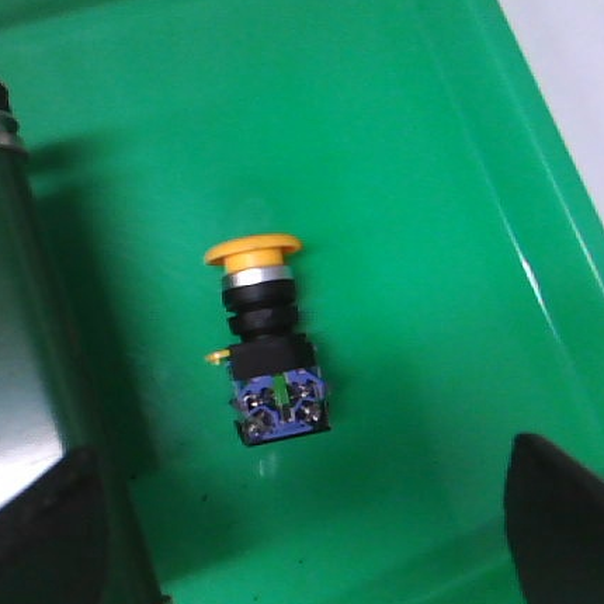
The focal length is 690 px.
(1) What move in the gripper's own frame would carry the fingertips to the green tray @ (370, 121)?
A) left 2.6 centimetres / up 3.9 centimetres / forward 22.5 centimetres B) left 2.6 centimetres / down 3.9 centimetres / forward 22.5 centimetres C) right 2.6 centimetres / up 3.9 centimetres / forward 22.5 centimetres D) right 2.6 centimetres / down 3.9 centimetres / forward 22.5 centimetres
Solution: C) right 2.6 centimetres / up 3.9 centimetres / forward 22.5 centimetres
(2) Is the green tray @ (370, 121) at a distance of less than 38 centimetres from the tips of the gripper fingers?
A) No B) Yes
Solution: B) Yes
